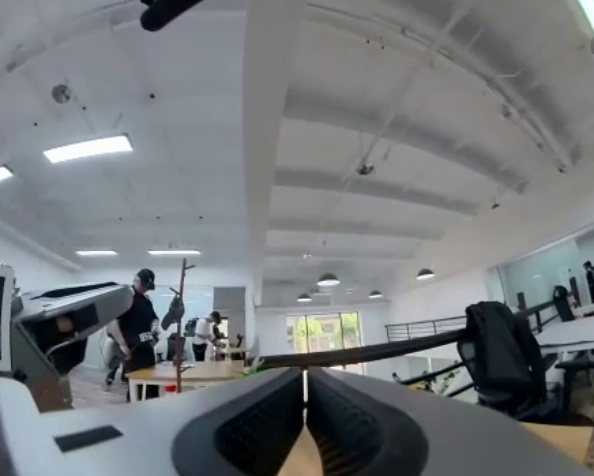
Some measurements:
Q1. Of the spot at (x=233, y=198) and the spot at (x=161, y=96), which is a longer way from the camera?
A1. The spot at (x=233, y=198), it's more distant.

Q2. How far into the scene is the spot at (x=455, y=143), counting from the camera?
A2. It's about 2.61 m away.

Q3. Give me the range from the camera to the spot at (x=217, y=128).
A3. Roughly 2.55 m from the viewpoint.

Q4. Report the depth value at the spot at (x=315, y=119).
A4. Estimated at 2.34 m.

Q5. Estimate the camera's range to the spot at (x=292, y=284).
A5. Maybe 6.49 m.

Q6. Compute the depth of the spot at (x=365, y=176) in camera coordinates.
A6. It's about 3.53 m away.

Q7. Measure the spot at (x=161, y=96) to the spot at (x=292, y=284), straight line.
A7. Just about 5.70 m.

